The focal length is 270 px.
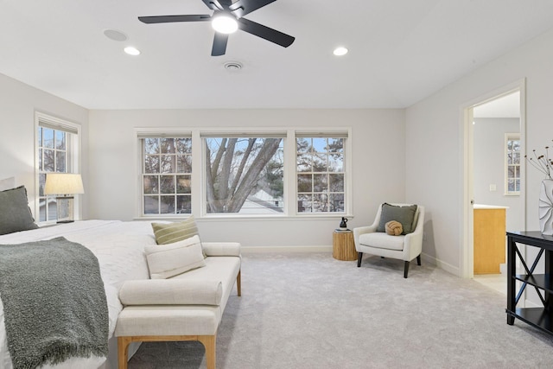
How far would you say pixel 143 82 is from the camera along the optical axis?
376 centimetres

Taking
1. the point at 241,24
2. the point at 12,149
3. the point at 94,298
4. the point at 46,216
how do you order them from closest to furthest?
the point at 94,298 < the point at 241,24 < the point at 12,149 < the point at 46,216

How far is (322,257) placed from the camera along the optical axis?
14.1 ft

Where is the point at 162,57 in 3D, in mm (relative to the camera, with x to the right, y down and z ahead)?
(-1333, -1479, 3195)

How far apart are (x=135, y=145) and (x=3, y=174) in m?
1.70

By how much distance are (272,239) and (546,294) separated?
329cm

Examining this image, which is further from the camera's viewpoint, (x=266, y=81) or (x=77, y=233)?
(x=266, y=81)

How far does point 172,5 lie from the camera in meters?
2.36

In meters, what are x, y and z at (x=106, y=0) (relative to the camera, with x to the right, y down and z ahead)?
(-1.42, -1.54, 2.29)

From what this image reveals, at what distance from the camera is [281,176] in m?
4.79

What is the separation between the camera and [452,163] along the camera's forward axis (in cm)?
356

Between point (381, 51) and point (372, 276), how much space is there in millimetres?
2696

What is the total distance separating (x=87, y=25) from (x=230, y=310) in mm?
3009

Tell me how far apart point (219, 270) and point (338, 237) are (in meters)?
2.34

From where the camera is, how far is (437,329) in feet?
7.20

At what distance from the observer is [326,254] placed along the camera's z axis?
4.46m

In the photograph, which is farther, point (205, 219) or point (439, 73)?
point (205, 219)

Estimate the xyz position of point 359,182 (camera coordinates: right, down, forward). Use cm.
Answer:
(139, -3, 464)

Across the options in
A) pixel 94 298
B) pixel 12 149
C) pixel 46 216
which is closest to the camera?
pixel 94 298

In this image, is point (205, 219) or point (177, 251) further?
point (205, 219)

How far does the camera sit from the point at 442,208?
147 inches

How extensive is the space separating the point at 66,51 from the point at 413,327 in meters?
4.37

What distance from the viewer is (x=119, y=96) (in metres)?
4.09
